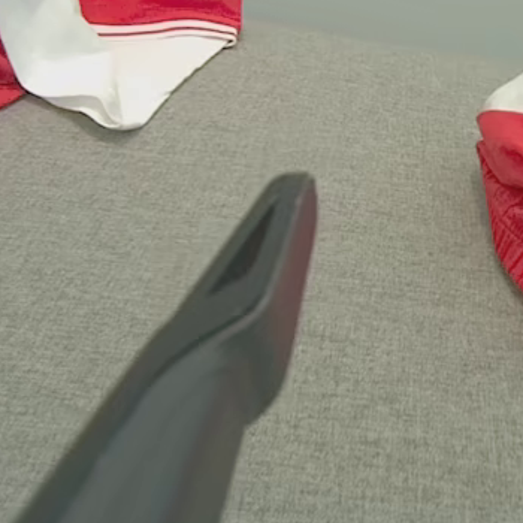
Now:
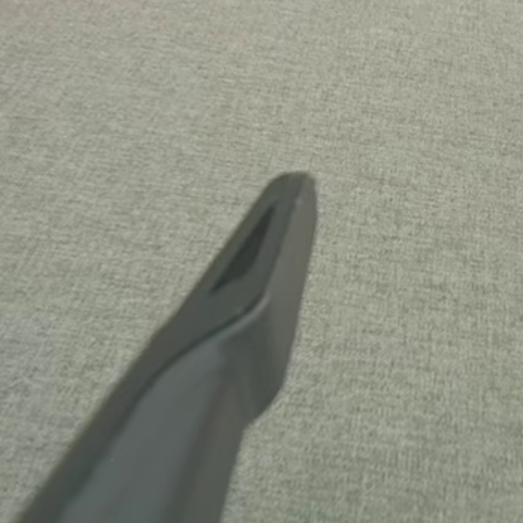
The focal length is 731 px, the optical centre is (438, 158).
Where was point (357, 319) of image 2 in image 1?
[297, 479]
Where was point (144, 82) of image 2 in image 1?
[102, 246]
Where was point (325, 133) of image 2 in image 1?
hidden
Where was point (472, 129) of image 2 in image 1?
[408, 280]
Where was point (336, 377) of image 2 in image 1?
out of view
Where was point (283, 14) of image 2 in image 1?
[235, 170]
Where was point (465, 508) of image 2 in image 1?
out of view
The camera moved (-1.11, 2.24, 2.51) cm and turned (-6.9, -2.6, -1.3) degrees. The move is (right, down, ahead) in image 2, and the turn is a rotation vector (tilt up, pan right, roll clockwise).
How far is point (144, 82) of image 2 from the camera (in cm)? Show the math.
In image 1: (102, 246)
Lens distortion: small
With the camera's turn undone = (102, 246) rotated by (6.9, 2.6, 1.3) degrees = (143, 150)
Parallax in y = 150 - 82 = 68 px
Pixels from centre = 150 - 158 = -8 px
Depth = (focal length * move down - pixels from centre * move ahead) / parallax = (731 * 2.24 - (-8) * 2.51) / 68 = (1637.44 - (-20.08)) / 68 = 1657.52 / 68 = 24.4 cm
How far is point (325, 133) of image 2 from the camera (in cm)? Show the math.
In image 1: hidden, so can't triangulate
Depth by eye: about 23.9 cm
